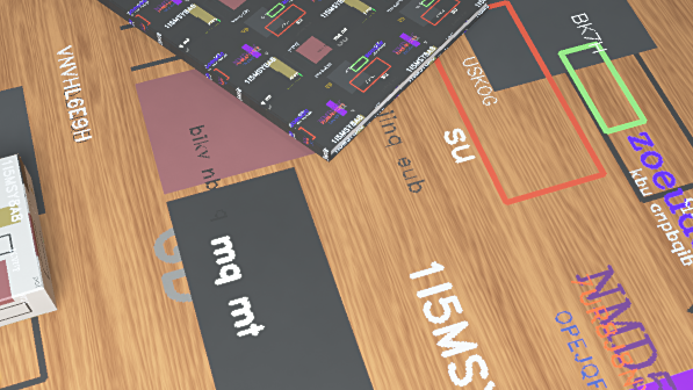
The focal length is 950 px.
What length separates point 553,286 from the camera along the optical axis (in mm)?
506

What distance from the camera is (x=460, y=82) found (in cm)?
58.3

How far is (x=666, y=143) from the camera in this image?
1.822 feet

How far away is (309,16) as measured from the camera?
60.1cm

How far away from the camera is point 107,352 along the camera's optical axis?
491 millimetres

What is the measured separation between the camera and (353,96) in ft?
1.854

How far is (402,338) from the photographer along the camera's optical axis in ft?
1.612

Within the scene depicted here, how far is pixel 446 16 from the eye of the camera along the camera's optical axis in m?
0.599

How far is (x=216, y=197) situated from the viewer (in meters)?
0.541

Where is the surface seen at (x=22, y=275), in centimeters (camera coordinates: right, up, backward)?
(-16.4, -4.1, -48.6)
